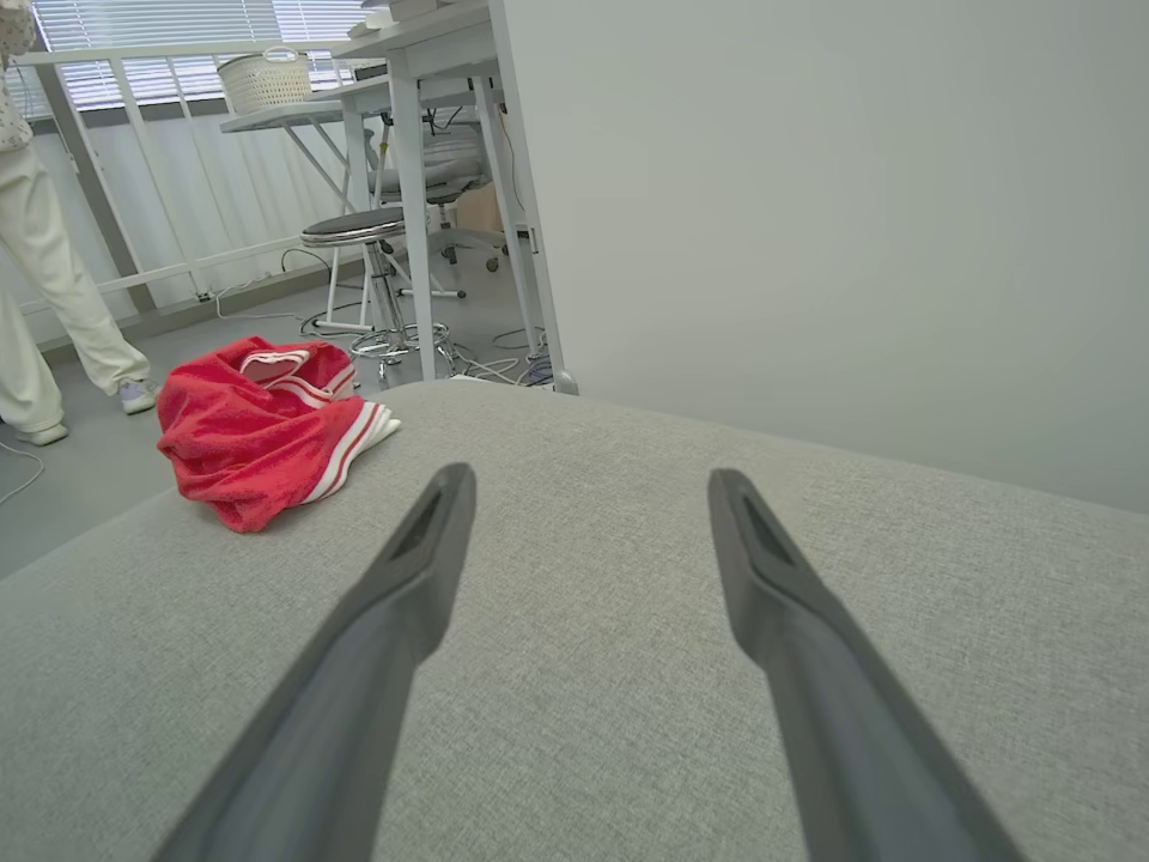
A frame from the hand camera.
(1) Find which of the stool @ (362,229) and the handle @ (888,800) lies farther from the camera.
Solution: The stool, by depth.
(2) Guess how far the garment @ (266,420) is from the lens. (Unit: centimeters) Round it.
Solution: Maybe 41 cm.
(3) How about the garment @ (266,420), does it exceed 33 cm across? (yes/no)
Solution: No
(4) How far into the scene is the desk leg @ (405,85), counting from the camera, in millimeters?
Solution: I'd say 1067 mm.
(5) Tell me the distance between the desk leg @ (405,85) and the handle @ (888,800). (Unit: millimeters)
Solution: Estimated: 1258 mm.
